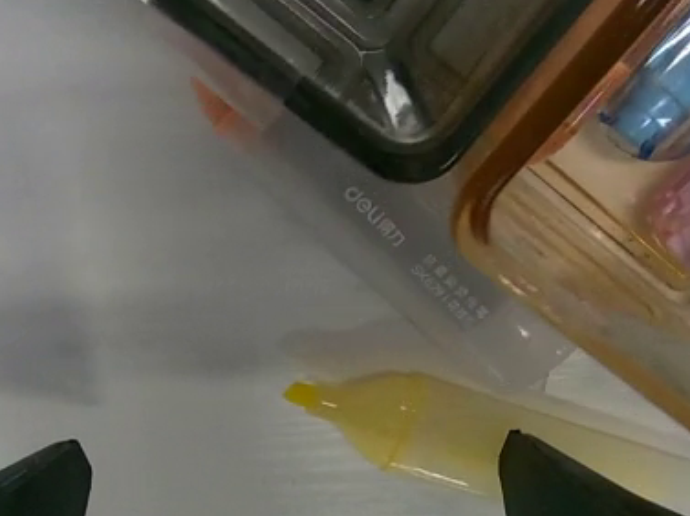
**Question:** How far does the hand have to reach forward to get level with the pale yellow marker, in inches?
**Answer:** Approximately 0.4 inches

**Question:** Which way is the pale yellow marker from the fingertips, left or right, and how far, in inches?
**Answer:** 1.1 inches to the right

